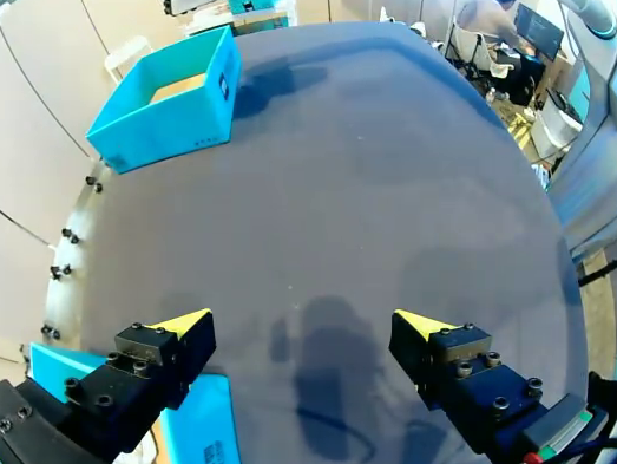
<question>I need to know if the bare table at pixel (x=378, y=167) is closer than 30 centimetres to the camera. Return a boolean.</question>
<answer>false</answer>
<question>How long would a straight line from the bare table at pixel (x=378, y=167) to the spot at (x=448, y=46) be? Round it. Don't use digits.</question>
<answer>two hundred nine centimetres</answer>
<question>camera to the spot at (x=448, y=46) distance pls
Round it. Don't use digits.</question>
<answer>one hundred forty-three centimetres</answer>
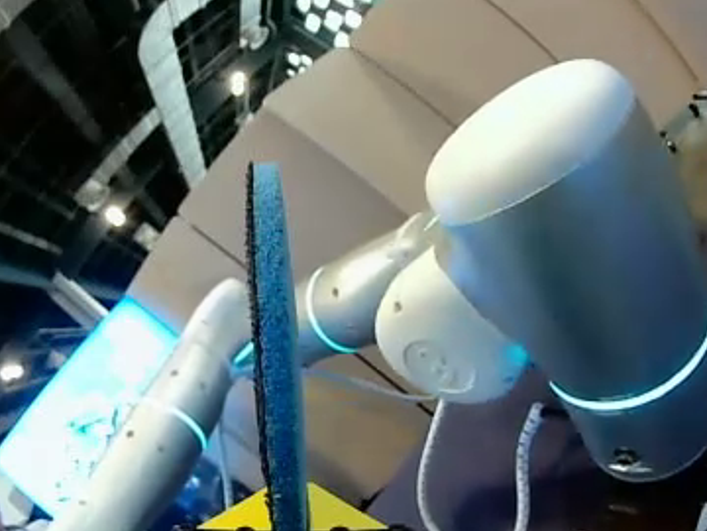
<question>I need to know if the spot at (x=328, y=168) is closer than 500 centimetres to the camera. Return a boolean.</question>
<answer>true</answer>
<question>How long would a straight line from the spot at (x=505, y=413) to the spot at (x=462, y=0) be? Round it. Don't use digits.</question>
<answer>two hundred thirty centimetres</answer>
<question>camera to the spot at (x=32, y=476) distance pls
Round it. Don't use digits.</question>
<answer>one hundred fifteen centimetres</answer>
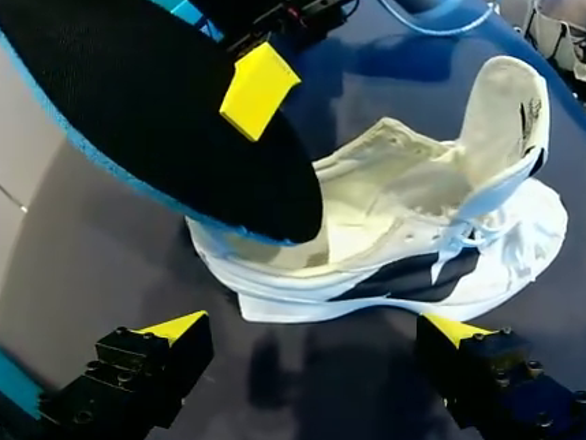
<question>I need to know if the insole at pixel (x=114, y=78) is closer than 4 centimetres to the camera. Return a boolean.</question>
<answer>false</answer>
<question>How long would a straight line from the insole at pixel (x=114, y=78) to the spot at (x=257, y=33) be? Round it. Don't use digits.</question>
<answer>twelve centimetres</answer>
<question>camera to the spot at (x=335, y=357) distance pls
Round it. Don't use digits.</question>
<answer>twenty centimetres</answer>
